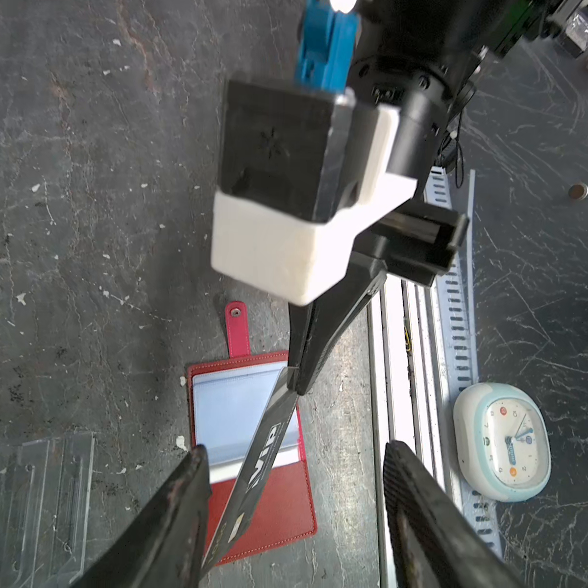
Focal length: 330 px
**Question:** From the jaws, how far left or right is the red cover @ (285, 517)?
**Answer:** 1.0 cm to the left

**Question:** As viewed from the wrist camera, by how much is the red cover @ (285, 517) above or below the gripper's line?
**Answer:** 23.3 cm down

**Question:** Along the approach axis only, how far from the fingertips to the red cover @ (285, 517)?
**Answer:** 11.8 cm

